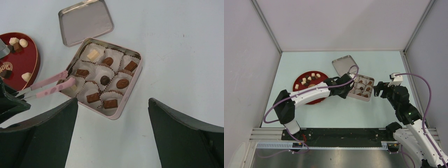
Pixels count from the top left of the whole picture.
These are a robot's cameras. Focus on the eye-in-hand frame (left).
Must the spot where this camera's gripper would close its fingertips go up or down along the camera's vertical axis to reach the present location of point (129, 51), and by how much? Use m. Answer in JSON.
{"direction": "up", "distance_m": 0.106}

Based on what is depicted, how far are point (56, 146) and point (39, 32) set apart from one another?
1.804ft

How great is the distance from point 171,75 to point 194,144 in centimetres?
33.0

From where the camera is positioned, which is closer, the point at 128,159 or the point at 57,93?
the point at 128,159

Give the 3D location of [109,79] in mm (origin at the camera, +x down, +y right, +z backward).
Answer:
(-16, -12, -379)

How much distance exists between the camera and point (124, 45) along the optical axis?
42.9cm

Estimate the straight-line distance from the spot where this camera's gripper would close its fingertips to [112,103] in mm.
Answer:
205

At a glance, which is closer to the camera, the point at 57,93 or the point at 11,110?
the point at 11,110

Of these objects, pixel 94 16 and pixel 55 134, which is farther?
pixel 94 16

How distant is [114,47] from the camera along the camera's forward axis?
0.388 m

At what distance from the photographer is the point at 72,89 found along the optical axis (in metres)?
0.395

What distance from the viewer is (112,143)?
335mm

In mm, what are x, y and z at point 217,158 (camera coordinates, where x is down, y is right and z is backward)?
(29, 42, -54)

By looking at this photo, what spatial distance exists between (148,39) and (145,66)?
94 millimetres

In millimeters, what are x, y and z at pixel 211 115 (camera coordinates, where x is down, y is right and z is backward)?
(72, 230, -316)

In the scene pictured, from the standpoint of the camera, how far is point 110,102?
0.353 meters

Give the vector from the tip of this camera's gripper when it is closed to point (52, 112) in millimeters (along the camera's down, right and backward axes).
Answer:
(3, -43, 50)

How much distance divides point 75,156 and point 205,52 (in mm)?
442

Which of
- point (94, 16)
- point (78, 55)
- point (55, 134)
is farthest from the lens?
point (94, 16)

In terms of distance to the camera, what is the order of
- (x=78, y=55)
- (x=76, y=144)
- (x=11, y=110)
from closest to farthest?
1. (x=11, y=110)
2. (x=76, y=144)
3. (x=78, y=55)

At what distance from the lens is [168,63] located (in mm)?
381

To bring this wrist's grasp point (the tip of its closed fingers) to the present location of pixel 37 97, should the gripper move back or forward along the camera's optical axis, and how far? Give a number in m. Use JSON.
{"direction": "forward", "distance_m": 0.139}

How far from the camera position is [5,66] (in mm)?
487

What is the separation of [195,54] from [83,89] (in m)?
0.323

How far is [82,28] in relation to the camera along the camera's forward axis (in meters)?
0.488

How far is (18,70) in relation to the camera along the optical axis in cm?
46.9

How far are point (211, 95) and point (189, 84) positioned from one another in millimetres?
56
